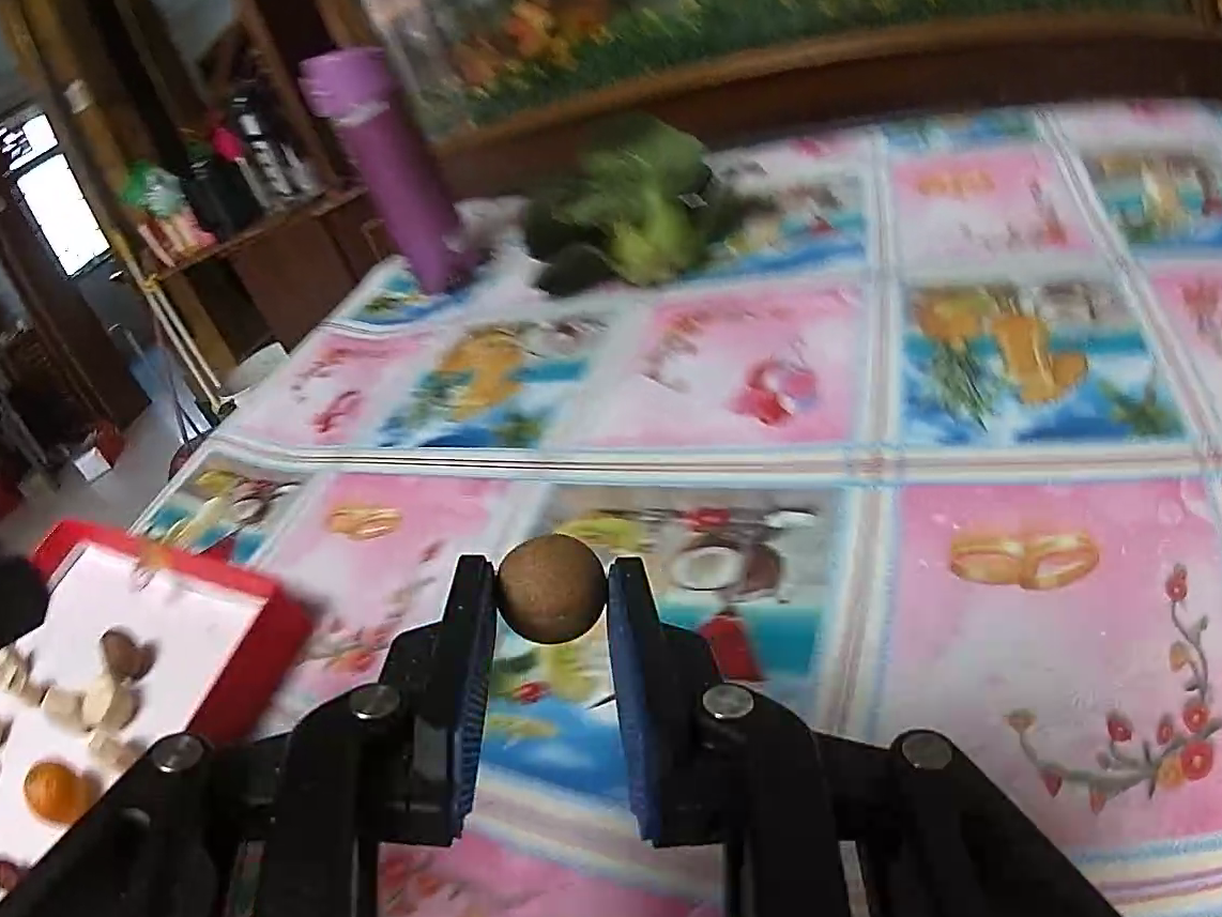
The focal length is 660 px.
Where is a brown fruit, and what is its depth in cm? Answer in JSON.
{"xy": [548, 581], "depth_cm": 11.3}
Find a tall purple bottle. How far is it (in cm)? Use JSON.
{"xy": [346, 83], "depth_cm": 44.4}
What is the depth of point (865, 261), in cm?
33.6
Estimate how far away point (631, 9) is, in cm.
112.7
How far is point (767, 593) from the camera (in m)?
0.199
